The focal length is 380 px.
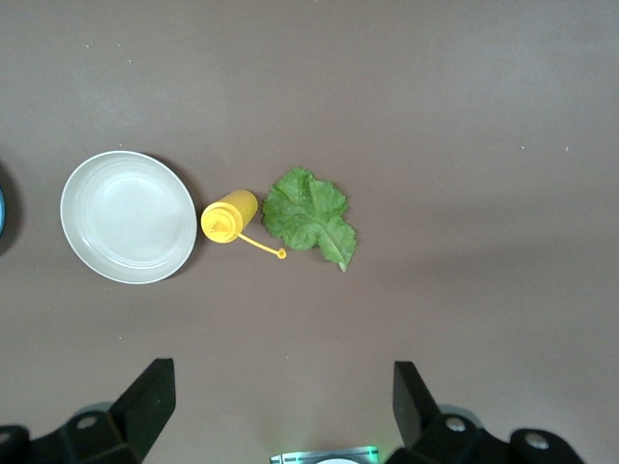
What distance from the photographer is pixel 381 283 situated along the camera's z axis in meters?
0.59

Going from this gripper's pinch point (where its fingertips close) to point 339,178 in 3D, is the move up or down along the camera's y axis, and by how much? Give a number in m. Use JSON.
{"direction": "up", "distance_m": 0.141}

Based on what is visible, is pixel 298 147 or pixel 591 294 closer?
pixel 298 147

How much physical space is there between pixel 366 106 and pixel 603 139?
346mm

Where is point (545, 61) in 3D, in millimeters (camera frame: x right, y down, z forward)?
(319, -236, 507)

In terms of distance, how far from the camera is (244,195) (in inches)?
19.87

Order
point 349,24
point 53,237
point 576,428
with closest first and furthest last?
point 349,24, point 53,237, point 576,428

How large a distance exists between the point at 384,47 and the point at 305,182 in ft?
0.69

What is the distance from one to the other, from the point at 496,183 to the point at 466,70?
166mm

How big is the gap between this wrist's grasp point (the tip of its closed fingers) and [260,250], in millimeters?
419

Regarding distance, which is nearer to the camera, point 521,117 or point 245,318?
point 521,117

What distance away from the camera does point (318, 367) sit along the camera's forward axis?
626 millimetres

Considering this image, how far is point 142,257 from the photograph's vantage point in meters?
0.57

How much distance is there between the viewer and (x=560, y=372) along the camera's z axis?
63.0 cm

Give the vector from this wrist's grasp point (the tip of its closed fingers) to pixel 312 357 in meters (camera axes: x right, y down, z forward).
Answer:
(0.012, 0.146, 0.458)

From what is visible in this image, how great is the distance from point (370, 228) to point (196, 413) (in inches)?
17.35

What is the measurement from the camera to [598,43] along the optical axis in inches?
19.76

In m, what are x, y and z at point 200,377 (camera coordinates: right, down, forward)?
(-0.188, 0.244, 0.631)

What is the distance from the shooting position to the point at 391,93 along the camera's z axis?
518 mm

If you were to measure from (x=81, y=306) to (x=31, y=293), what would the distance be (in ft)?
0.27

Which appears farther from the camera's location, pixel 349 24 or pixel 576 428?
pixel 576 428

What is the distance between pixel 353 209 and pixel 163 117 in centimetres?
30.2

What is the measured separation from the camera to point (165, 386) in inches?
5.61

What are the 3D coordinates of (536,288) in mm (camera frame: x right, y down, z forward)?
(357, 88, 591)

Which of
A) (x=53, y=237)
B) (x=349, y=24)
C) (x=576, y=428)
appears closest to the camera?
(x=349, y=24)

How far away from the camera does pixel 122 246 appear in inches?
22.24

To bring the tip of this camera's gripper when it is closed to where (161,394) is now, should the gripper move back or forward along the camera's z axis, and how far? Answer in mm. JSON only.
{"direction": "back", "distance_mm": 27}
